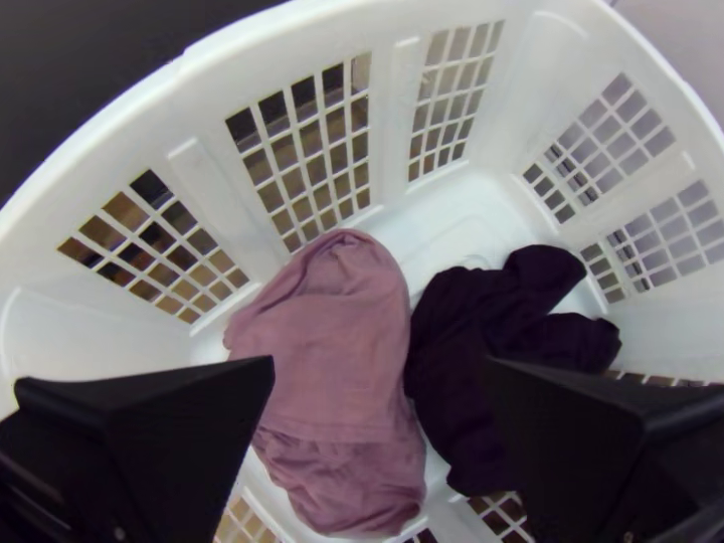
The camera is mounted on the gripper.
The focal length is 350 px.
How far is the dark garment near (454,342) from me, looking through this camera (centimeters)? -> Approximately 28.8 centimeters.
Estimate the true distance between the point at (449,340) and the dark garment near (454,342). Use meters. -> Approximately 0.004 meters.
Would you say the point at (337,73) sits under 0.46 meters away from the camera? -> Yes.
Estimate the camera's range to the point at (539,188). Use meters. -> Approximately 0.370 meters.
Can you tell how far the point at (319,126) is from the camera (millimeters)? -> Approximately 229 millimeters.
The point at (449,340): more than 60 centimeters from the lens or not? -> No.
